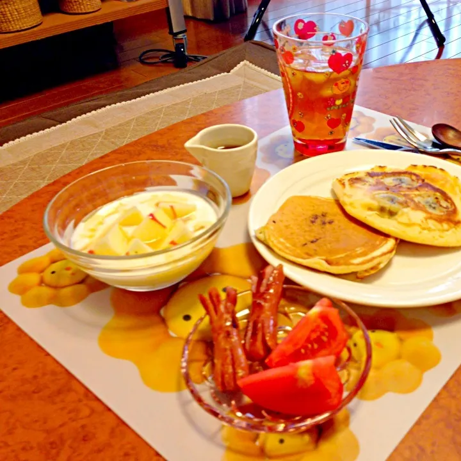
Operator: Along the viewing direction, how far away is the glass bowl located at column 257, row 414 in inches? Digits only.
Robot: 18.0
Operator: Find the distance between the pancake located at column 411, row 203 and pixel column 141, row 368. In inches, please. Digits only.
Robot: 10.1
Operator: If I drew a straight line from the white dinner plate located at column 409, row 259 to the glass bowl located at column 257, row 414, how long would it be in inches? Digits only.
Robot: 7.5
